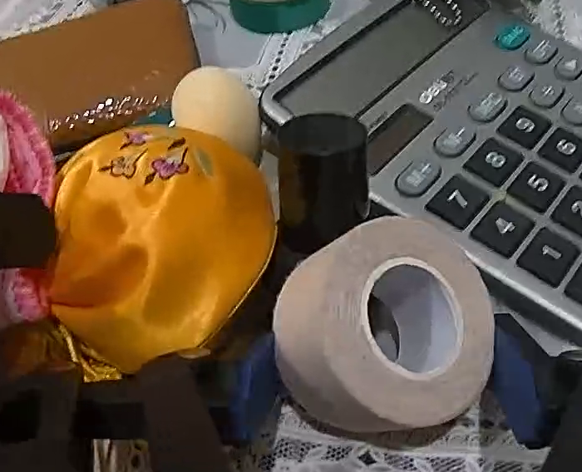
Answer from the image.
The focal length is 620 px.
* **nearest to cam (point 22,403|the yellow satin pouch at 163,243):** Point 22,403
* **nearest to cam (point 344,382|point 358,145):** Point 344,382
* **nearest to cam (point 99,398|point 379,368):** Point 99,398
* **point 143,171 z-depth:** 0.15 m
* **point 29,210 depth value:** 0.13 m
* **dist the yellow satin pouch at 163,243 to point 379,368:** 0.06 m
